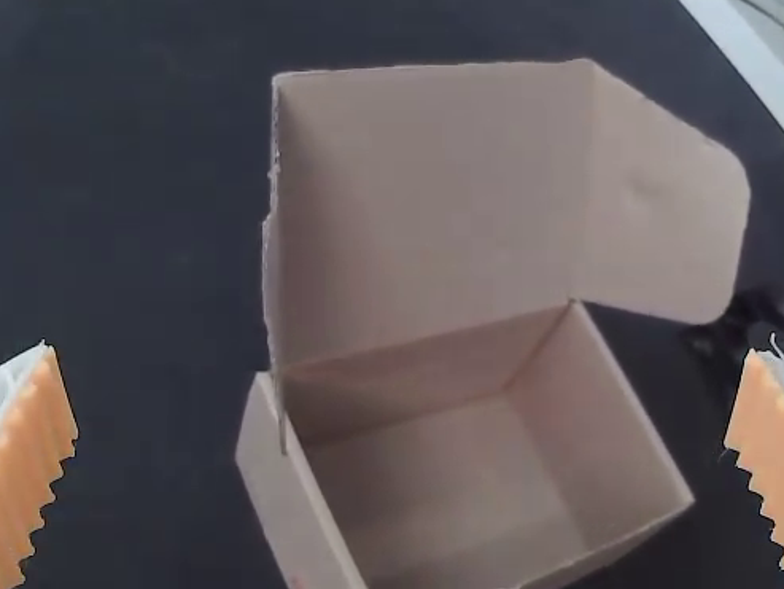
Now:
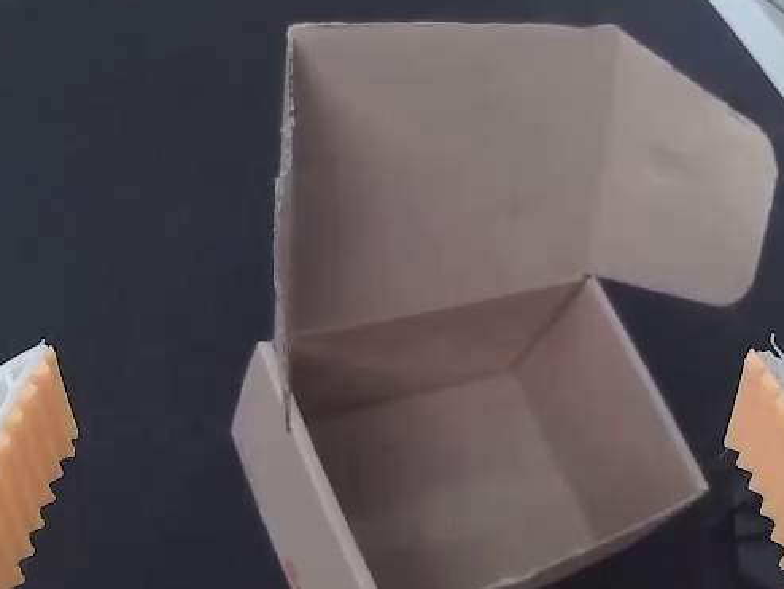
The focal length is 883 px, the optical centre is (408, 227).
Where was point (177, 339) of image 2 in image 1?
[180, 371]
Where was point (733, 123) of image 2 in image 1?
[706, 149]
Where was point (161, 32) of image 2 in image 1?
[157, 73]
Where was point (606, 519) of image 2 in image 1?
[598, 533]
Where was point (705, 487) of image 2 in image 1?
[691, 500]
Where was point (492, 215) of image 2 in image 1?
[475, 246]
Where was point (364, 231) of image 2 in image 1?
[353, 266]
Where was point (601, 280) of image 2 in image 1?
[586, 304]
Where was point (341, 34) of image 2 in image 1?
[323, 80]
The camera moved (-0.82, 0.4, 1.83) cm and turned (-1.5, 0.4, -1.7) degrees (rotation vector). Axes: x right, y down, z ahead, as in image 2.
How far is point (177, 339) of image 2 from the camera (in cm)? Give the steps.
Match in image 1: (180, 371)
Lens distortion: too large to triangulate
Depth ≈ 43.2 cm
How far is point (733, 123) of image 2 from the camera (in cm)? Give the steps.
Match in image 1: (706, 149)
Lens distortion: too large to triangulate
Depth ≈ 35.3 cm
